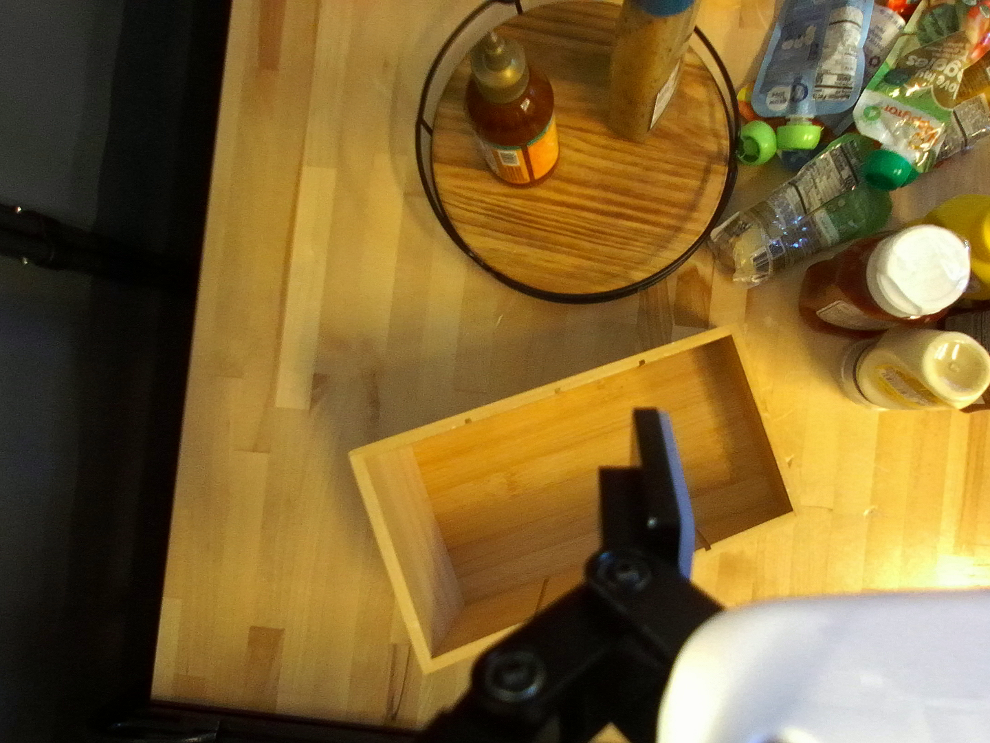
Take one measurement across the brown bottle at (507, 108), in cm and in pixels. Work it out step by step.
Actual span ≈ 5.3 cm
Opposite edges: (468, 113), (553, 104)
Apparent span = √((553 − 468)² + (113 − 104)²) = 85 px
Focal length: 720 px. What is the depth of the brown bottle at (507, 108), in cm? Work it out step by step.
Distance from the camera = focal length × actual span ÷ apparent span = 720 × 5.3 ÷ 85 = 44.9 cm
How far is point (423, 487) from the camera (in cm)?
55.4
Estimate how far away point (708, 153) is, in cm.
54.9
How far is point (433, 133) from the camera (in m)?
0.559
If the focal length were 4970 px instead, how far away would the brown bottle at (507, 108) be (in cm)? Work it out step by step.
Distance from the camera = focal length × actual span ÷ apparent span = 4970 × 5.3 ÷ 85 = 309.9 cm
